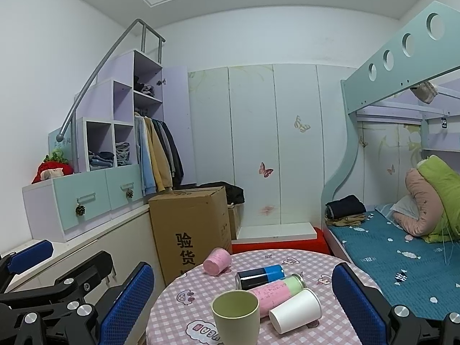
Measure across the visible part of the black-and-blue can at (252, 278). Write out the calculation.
True span: about 11.4 cm
Opposite edges: (235, 282), (284, 272)
Apparent span = sqrt((284 - 235)^2 + (282 - 272)^2) = 50 px
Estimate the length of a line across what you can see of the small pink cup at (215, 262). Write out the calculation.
True span: about 8.7 cm
Opposite edges: (206, 272), (227, 251)
Apparent span = sqrt((227 - 206)^2 + (272 - 251)^2) = 30 px
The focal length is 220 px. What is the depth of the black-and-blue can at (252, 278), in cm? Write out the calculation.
Depth = focal length * true span / apparent span = 220 * 11.4 / 50 = 50.2 cm
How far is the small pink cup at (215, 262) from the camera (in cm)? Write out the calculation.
Depth = focal length * true span / apparent span = 220 * 8.7 / 30 = 63.8 cm
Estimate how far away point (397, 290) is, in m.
0.750
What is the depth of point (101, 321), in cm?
6.8
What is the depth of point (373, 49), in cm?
151.6
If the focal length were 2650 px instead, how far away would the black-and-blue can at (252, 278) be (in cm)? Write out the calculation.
Depth = focal length * true span / apparent span = 2650 * 11.4 / 50 = 604.2 cm
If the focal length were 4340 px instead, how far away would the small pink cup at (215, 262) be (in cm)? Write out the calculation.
Depth = focal length * true span / apparent span = 4340 * 8.7 / 30 = 1258.6 cm
